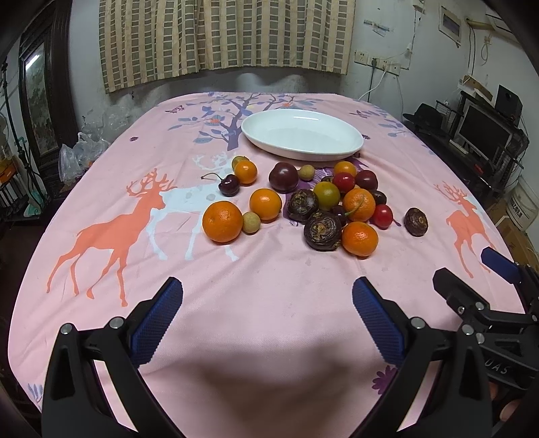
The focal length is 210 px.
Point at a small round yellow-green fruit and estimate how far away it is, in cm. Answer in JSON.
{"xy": [251, 221], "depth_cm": 23.6}
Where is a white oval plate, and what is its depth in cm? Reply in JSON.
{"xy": [296, 134], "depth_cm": 43.1}
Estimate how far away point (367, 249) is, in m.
0.207
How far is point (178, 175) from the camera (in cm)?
31.6
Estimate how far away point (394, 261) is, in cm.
21.3
